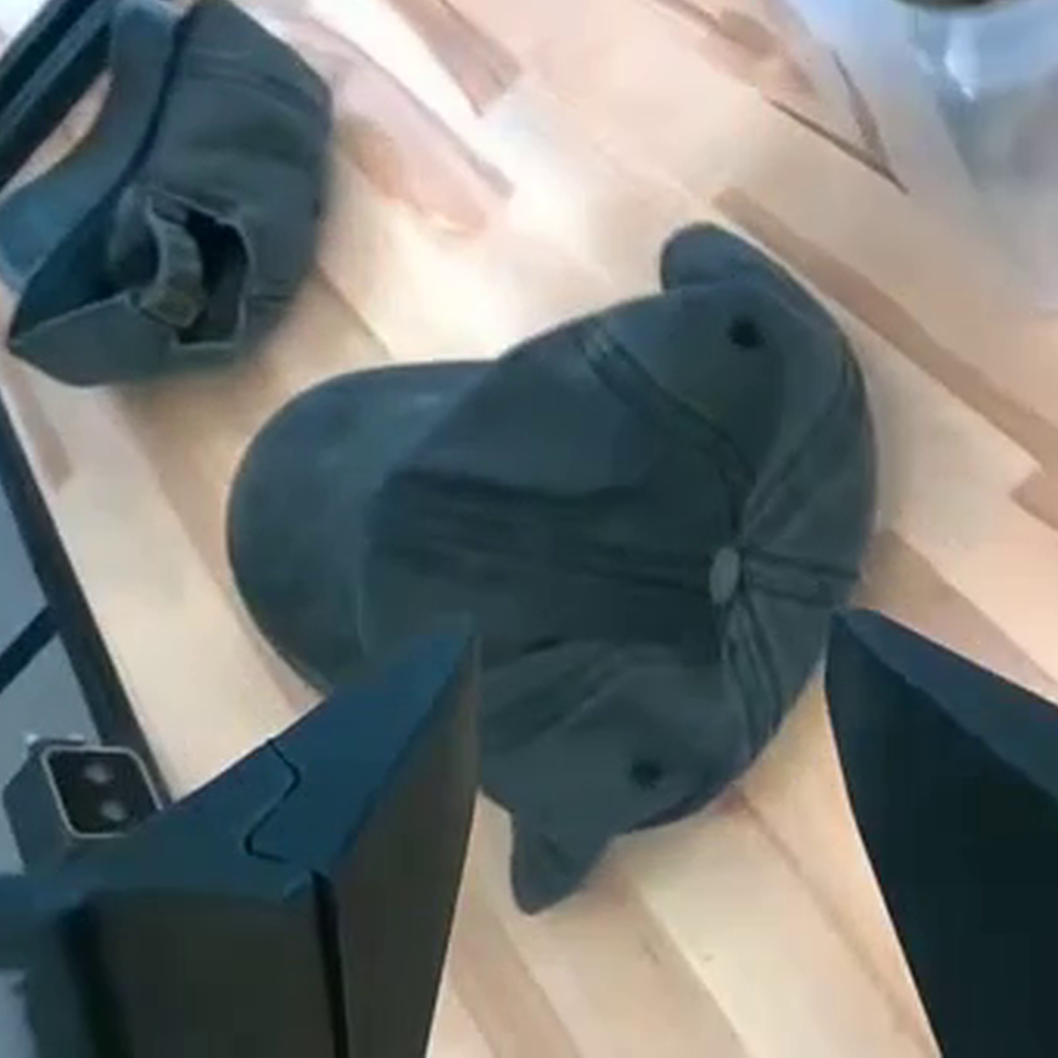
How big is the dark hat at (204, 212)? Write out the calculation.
True size: about 18.0 cm
Opposite edges: (104, 381), (297, 58)
Size in the image = sqrt((297 - 104)^2 + (381 - 58)^2) = 376 px
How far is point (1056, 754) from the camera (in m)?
0.07
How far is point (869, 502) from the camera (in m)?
0.30
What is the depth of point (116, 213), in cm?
48.2
